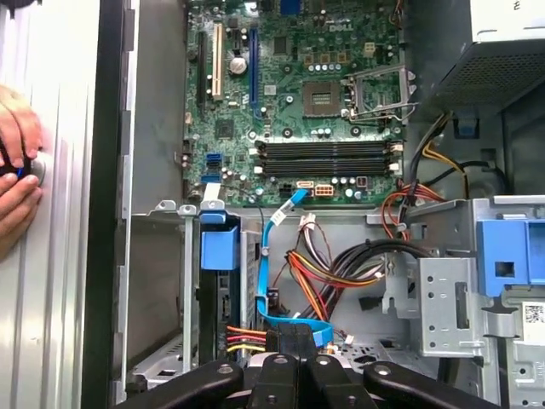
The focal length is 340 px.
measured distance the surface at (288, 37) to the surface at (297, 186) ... 0.176 metres.
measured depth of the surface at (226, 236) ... 0.233 metres.
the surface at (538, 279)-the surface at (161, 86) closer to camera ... The surface at (538, 279).
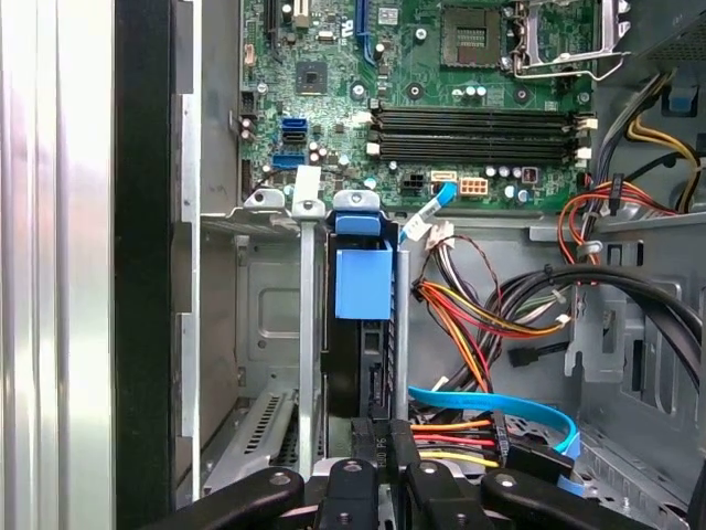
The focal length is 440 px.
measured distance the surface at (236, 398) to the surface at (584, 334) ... 0.233 metres.
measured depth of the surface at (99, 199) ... 0.318 metres.
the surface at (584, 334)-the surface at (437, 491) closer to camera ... The surface at (437, 491).
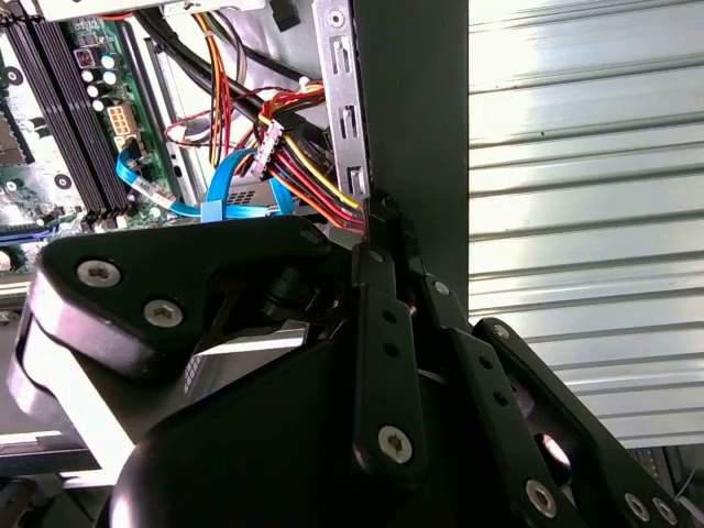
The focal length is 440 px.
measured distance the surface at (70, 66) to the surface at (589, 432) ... 0.343 metres.
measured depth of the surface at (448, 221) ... 0.170 metres.
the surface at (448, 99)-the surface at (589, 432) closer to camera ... The surface at (589, 432).
